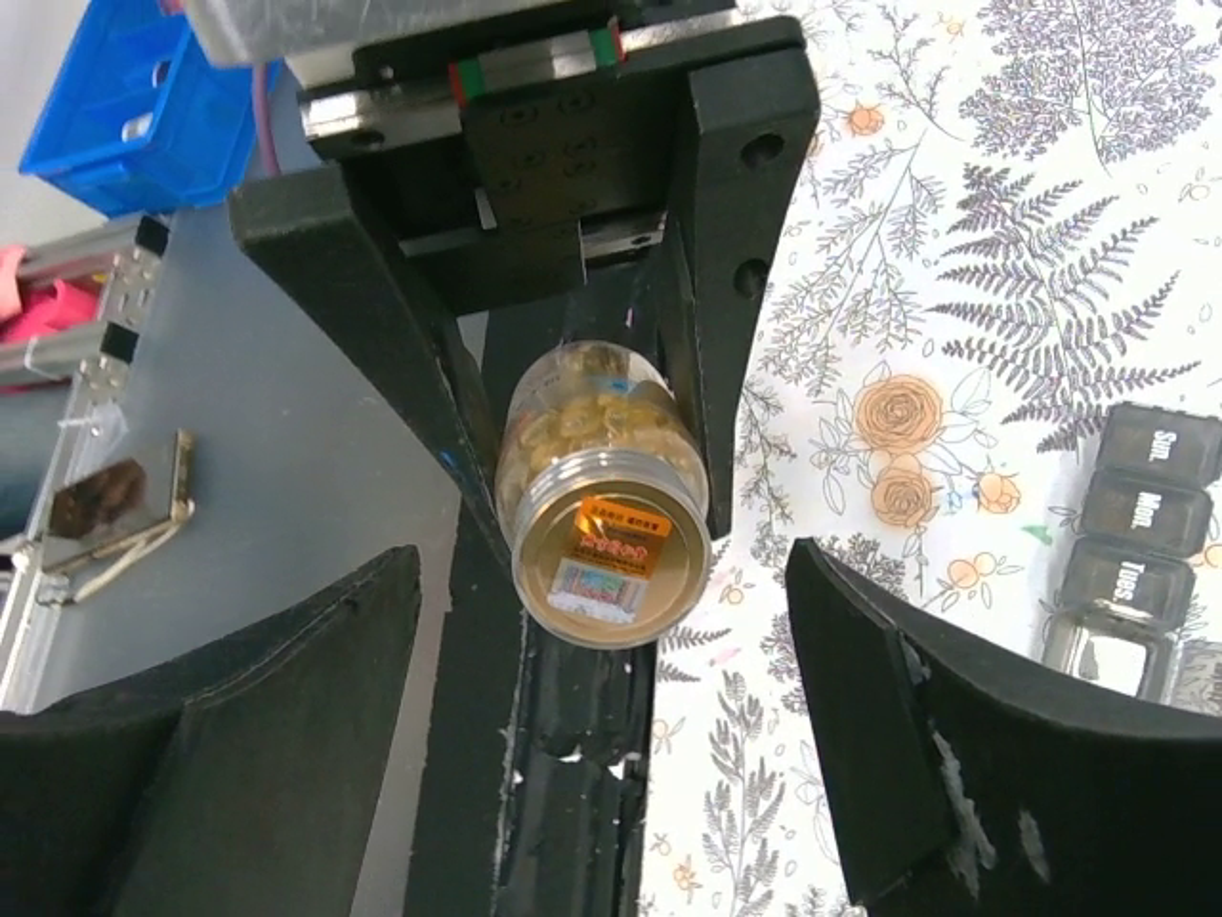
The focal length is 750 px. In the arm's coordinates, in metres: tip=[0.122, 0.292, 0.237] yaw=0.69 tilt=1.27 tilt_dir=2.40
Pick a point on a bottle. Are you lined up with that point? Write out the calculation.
Bottle: at (602, 488)
Where the gripper would land if it went straight down: (604, 563)
Error right in the picture ~ 0.004 m
Error up in the picture ~ 0.011 m
Picture right, in the arm's axes = (cos(yaw), sin(yaw)) = (cos(0.69), sin(0.69)) = (0.771, 0.637)
Picture up, in the arm's axes = (-sin(yaw), cos(yaw)) = (-0.637, 0.771)
Move = error right * picture right + error up * picture up = 0.004 * (0.771, 0.637) + 0.011 * (-0.637, 0.771) = (-0.004, 0.011) m
Goal = tip + move = (0.122, 0.292) + (-0.004, 0.011) = (0.118, 0.303) m
Distance to move = sqrt((-0.004)**2 + 0.011**2) = 0.012 m
Lined up (within 0.02 m)? 0.012 < 0.02, so yes
